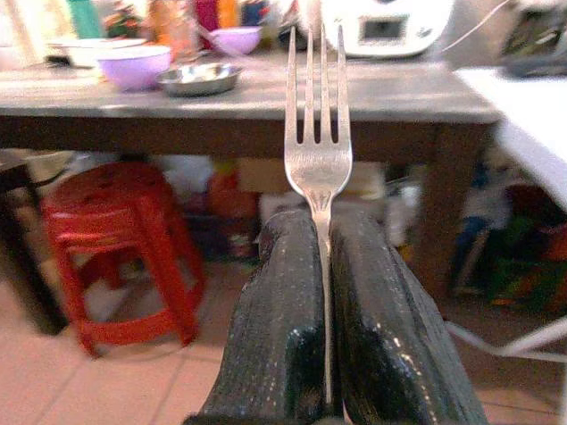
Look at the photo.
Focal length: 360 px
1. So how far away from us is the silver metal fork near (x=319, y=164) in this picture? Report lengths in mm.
119
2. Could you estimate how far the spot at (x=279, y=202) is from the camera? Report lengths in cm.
114.3
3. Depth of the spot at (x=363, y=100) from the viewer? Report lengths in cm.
53.8
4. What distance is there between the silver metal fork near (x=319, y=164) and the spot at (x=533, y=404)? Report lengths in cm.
104.5
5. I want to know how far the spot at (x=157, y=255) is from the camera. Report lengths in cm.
90.2
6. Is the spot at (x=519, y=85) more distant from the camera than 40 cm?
Yes.
